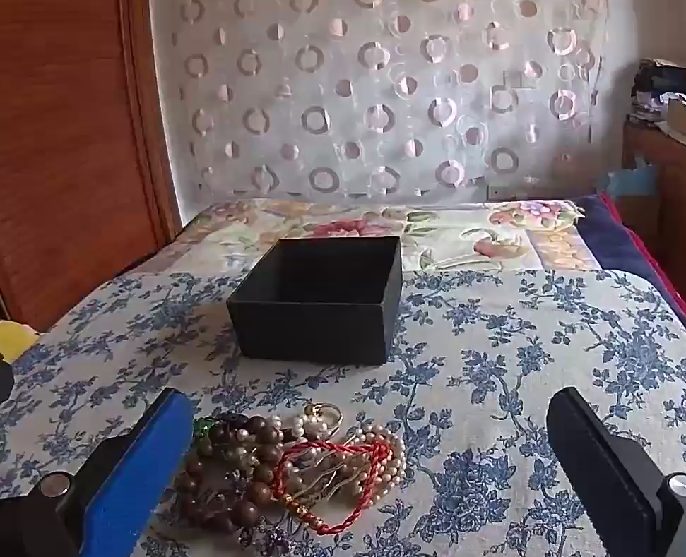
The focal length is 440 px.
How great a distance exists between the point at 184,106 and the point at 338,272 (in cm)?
219.1

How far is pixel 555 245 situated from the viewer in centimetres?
115.2

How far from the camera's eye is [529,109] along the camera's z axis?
6.224ft

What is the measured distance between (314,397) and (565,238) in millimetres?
1120

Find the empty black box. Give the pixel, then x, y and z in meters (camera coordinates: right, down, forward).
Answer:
(318, 307), at (-0.018, 0.022, 0.327)

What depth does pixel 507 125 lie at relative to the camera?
1964 mm

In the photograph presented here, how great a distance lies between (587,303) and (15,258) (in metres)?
1.13

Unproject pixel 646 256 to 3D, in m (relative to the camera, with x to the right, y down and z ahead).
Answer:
(0.834, -0.058, 0.991)

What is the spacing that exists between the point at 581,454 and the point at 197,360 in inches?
13.72

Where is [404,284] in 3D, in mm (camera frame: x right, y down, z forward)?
(64, 6, 453)

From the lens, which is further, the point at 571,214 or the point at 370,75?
the point at 370,75

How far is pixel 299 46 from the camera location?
1970mm

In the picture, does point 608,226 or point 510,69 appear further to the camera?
point 510,69

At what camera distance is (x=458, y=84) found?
1931mm

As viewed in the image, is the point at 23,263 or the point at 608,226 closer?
the point at 23,263

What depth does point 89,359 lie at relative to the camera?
38.7cm

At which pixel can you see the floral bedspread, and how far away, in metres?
(513, 502), 0.211 metres

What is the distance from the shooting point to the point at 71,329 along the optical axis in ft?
1.46

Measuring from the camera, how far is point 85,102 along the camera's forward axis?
104.4 centimetres
